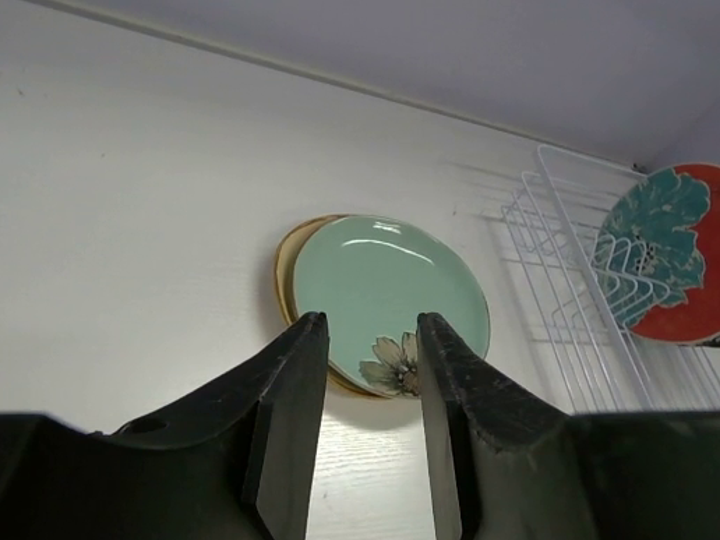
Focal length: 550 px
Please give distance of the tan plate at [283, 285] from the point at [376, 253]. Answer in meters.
Approx. 0.109 meters
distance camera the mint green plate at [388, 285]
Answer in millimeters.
Approx. 524 millimeters
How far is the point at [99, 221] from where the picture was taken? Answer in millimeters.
Approx. 457 millimeters
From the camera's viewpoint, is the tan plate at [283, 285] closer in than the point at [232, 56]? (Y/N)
Y
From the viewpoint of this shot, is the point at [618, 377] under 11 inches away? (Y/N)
N
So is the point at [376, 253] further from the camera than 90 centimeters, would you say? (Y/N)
N
